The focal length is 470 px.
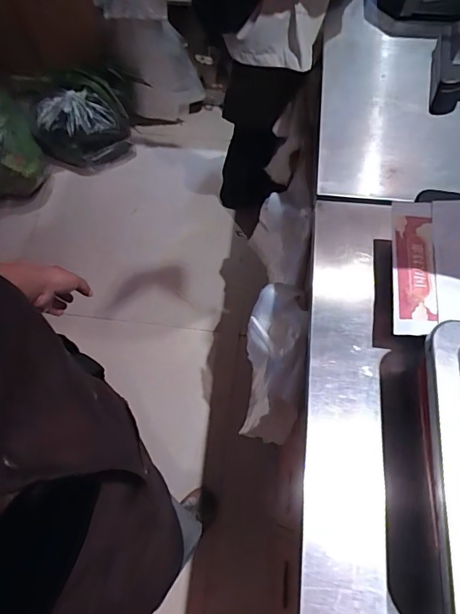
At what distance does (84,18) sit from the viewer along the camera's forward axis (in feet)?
4.896

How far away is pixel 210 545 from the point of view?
123.2 centimetres

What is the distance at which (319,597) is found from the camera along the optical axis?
1.769 ft

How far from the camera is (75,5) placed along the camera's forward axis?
1.465 metres

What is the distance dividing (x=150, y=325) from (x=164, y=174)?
0.596m

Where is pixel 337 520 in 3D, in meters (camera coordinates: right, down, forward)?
(0.136, 0.269, 0.588)

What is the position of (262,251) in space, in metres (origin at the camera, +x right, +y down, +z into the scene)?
(0.085, -0.146, 1.225)

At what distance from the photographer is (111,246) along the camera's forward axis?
1666 mm

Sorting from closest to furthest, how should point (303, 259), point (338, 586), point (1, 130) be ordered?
point (338, 586), point (303, 259), point (1, 130)

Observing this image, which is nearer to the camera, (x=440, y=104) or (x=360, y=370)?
(x=440, y=104)

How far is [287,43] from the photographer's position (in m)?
0.939

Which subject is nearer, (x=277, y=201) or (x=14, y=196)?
(x=277, y=201)

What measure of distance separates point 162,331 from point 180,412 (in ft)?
0.879

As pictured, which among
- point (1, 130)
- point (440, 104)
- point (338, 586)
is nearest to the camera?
point (440, 104)

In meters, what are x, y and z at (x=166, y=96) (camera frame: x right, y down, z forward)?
(-0.226, -0.748, 1.660)

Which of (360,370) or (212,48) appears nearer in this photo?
(360,370)

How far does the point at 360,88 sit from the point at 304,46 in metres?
0.173

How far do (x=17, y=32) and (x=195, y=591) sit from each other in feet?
5.897

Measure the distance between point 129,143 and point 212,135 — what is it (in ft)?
1.060

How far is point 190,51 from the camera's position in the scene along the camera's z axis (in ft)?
5.281

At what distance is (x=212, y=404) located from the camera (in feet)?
4.699

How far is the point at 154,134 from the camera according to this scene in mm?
1799

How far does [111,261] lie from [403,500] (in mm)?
1302
